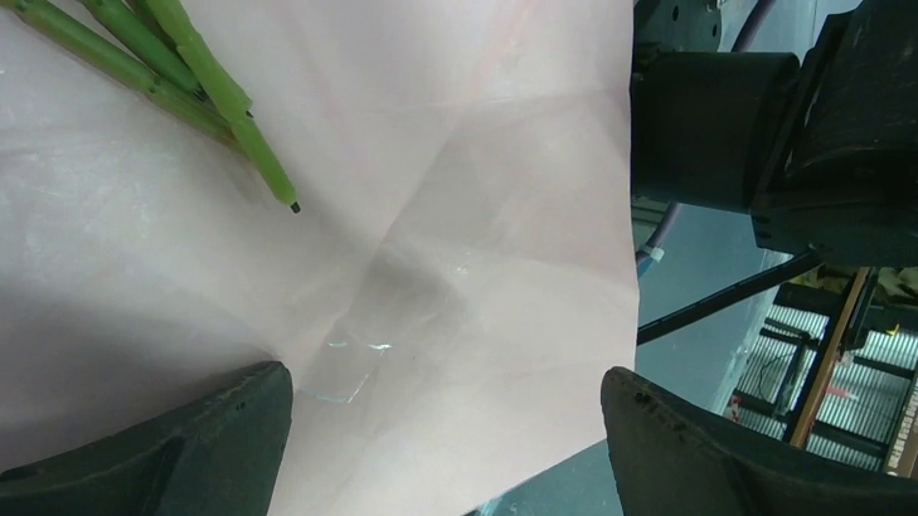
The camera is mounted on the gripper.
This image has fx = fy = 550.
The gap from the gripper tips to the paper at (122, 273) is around 3 inches.
